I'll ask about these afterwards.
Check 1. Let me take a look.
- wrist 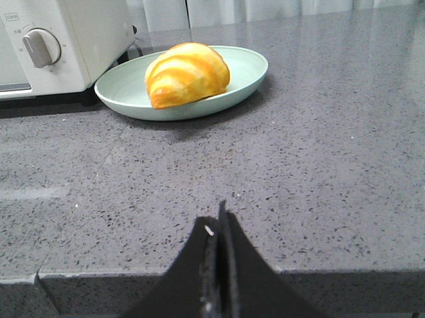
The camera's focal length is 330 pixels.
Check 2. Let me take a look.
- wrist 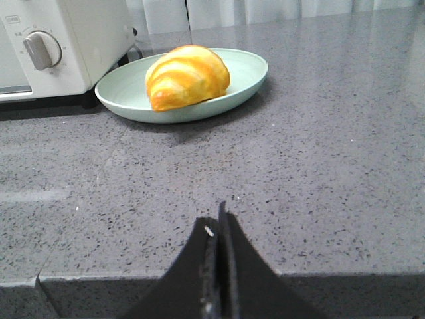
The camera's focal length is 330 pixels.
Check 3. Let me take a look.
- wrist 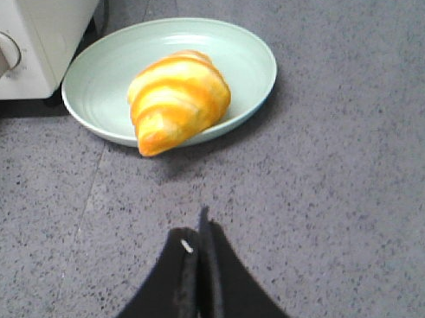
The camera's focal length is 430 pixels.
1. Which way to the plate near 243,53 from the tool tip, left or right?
right
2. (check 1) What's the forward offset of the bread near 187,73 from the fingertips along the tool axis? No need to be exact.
Around 19 centimetres forward.
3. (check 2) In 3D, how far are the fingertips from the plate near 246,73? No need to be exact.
31 centimetres, roughly.
